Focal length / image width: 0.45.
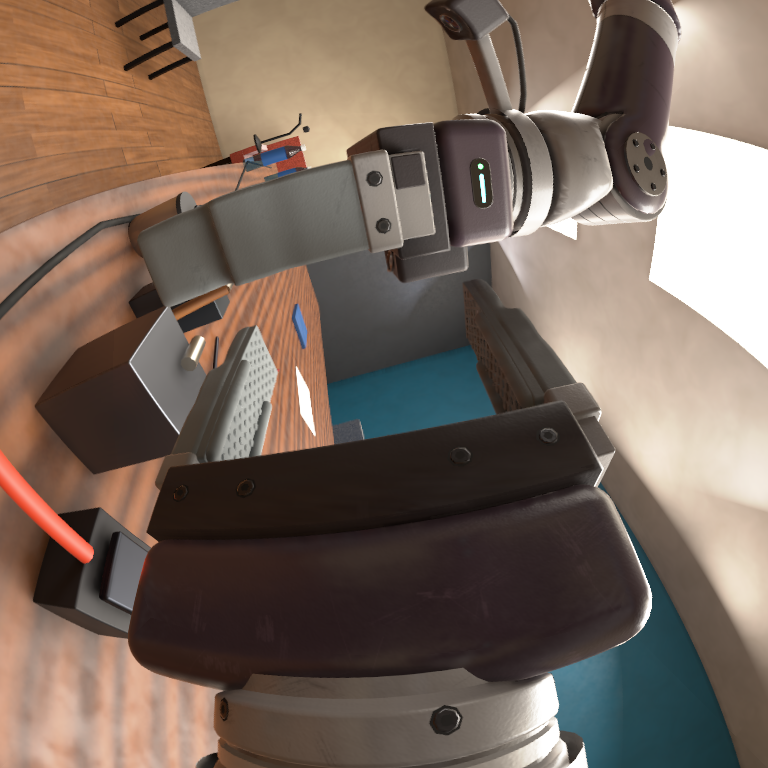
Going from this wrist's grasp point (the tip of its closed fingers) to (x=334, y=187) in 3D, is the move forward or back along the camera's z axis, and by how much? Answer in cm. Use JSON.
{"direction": "back", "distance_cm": 6.3}

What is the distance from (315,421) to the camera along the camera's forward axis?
1.662 metres

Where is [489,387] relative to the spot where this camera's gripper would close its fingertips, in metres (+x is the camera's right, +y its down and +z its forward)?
(0.047, 0.026, -0.030)

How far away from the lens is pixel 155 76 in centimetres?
149.9

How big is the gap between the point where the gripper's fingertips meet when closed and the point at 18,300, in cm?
34.2

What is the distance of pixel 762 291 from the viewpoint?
0.967 m

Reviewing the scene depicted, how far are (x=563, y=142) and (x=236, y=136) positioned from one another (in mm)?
4807

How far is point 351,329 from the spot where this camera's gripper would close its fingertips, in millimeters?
4693

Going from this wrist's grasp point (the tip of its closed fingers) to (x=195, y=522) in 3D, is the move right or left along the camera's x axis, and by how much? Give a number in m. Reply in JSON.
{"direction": "left", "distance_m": 0.029}

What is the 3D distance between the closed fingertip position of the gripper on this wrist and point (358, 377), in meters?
5.131

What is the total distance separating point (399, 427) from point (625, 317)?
9.557ft

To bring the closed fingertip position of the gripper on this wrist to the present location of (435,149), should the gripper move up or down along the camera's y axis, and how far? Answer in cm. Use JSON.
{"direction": "up", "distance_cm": 5.4}

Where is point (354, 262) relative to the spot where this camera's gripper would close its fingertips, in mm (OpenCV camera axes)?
(-364, -1512, 4025)

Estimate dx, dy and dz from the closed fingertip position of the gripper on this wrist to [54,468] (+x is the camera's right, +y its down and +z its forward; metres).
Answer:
(-0.296, 0.103, 0.058)

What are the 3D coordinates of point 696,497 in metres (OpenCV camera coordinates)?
(2.338, 0.849, 1.731)

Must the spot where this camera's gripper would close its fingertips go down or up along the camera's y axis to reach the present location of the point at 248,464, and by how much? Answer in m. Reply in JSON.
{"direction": "down", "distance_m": 0.042}

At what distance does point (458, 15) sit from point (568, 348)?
12.195 ft

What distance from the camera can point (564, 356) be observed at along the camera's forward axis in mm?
3383

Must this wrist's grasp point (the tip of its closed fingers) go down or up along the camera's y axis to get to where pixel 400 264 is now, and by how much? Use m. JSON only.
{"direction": "up", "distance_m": 0.030}

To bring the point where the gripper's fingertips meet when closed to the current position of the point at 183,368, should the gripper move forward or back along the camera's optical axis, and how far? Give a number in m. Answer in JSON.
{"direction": "forward", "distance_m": 0.132}
